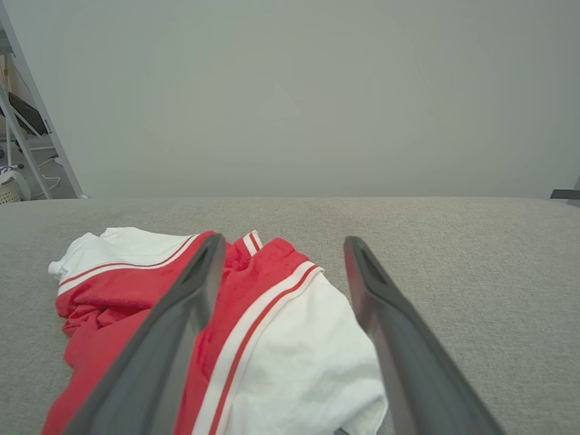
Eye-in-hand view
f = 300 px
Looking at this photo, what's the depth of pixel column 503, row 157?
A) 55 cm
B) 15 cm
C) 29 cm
A
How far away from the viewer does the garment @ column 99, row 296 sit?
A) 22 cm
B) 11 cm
A
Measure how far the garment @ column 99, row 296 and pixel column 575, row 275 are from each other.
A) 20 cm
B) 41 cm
B
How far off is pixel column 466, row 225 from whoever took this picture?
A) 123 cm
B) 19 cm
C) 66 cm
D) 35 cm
D
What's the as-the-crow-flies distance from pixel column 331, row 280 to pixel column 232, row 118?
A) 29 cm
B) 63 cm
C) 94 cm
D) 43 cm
D
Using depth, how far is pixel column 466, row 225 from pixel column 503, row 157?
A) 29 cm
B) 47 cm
A
